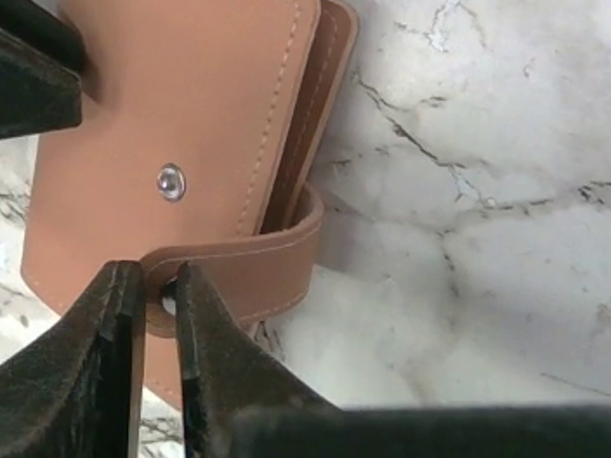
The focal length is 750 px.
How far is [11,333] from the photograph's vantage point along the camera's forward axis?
257mm

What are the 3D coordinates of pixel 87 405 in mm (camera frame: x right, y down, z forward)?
(-24, 19, 81)

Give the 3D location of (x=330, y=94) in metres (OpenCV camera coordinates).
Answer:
(0.005, -0.028, 0.157)

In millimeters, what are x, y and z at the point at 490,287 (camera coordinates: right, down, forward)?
(37, 12, 165)

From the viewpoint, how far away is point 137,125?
17.4cm

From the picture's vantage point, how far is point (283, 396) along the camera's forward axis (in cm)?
8.3

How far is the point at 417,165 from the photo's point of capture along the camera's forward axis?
0.164m

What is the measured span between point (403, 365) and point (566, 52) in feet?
0.256

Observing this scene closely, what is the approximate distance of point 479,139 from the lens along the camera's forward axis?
0.156 meters

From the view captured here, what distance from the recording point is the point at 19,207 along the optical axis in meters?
0.233

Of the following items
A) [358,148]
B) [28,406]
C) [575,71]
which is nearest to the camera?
[28,406]

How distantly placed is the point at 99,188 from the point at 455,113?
88 mm

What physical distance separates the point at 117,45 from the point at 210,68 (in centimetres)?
2.8

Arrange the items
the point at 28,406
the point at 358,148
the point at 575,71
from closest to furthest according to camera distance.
the point at 28,406 → the point at 575,71 → the point at 358,148

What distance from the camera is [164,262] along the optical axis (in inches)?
5.60

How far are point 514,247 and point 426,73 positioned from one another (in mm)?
39

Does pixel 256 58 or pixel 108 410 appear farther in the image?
pixel 256 58

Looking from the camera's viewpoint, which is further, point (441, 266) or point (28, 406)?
point (441, 266)

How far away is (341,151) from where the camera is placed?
6.74 inches

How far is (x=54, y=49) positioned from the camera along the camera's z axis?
172 mm

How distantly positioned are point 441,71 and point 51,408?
4.25 inches

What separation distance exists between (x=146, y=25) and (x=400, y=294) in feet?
0.274
